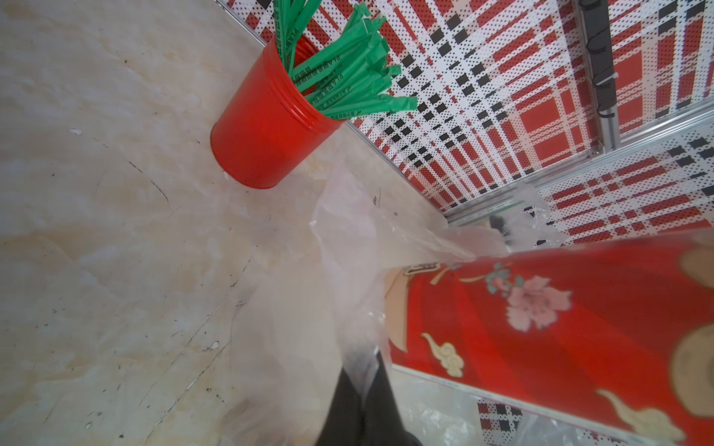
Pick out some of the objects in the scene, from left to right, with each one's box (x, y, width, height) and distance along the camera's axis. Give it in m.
red metal bucket: [210, 40, 134, 149]; 0.262 m
green wrapped straw: [324, 95, 94, 25]; 0.250 m

